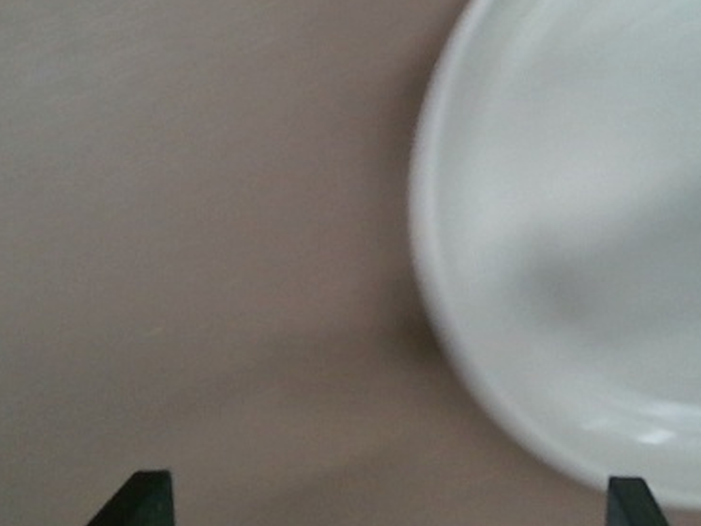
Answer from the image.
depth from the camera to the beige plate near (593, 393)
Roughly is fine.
23 cm
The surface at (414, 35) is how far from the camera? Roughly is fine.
21 cm
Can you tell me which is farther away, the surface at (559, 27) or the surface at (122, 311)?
the surface at (122, 311)
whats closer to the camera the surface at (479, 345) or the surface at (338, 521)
the surface at (479, 345)
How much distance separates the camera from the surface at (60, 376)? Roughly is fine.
25 cm
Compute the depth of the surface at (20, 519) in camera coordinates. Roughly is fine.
27 cm
